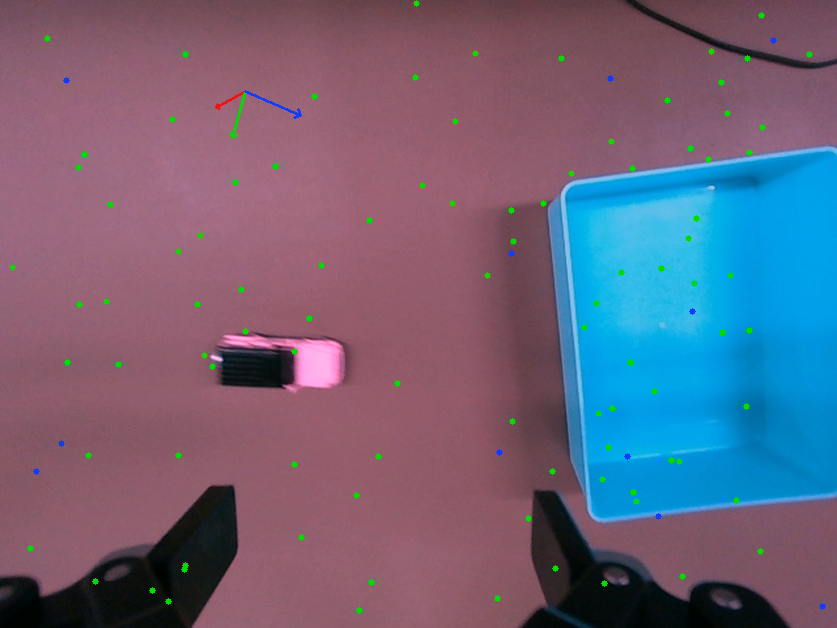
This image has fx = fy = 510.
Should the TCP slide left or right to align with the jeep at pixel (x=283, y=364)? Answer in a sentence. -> For the jeep at pixel (x=283, y=364), it's left.
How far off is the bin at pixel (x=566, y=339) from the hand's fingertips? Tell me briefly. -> 0.384 metres away.
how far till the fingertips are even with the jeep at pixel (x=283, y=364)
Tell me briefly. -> Still 0.390 metres.
